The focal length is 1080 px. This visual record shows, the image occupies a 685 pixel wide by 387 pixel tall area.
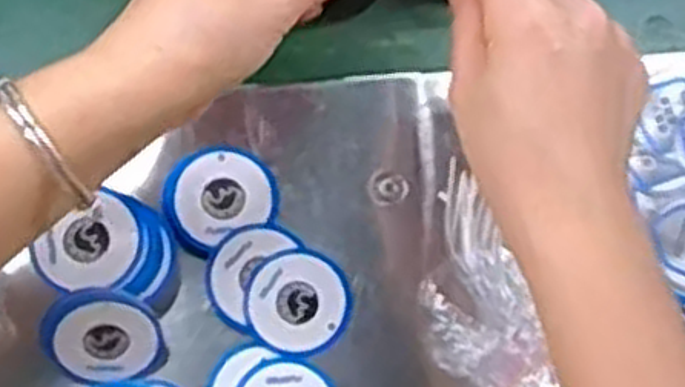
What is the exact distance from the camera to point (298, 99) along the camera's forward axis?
0.522 meters

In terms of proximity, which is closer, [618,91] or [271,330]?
[618,91]

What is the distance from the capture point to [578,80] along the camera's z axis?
0.394m

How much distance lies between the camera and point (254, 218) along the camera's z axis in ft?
1.655

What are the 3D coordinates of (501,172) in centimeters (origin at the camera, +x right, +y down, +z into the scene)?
(6.0, -0.8, 40.9)

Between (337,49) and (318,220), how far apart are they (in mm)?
95

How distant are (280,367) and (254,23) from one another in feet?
0.559

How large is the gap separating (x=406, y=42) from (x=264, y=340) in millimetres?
173

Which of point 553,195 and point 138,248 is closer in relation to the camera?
point 553,195

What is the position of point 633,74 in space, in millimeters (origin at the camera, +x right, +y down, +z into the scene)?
(112, -46, 415)

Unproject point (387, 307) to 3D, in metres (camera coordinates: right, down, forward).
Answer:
(0.022, 0.055, 0.516)

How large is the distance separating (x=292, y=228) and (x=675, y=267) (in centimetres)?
18.9

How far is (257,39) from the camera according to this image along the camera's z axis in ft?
1.350

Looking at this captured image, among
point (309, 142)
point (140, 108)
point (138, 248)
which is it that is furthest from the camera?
point (309, 142)

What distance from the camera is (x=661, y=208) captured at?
21.04 inches

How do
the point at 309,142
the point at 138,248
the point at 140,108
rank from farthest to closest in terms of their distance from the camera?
1. the point at 309,142
2. the point at 138,248
3. the point at 140,108

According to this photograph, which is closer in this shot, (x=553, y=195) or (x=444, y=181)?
(x=553, y=195)

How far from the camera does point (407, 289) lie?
1.697 feet

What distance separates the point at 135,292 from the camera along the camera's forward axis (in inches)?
18.89

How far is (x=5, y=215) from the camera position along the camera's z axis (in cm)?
39.4

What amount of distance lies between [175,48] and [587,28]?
0.501 ft

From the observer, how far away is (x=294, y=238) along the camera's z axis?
19.80 inches

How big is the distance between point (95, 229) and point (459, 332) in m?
0.171
